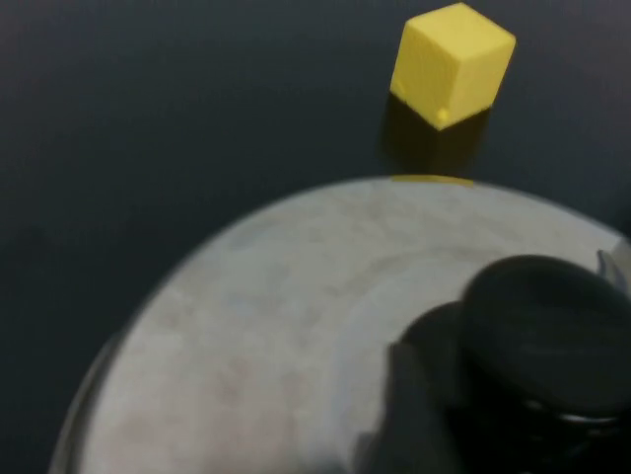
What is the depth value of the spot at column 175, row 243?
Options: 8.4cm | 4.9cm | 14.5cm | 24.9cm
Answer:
24.9cm
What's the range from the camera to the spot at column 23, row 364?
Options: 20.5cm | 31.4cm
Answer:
20.5cm
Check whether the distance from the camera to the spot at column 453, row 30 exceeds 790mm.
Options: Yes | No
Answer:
No
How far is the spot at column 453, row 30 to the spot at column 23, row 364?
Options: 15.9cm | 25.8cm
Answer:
25.8cm
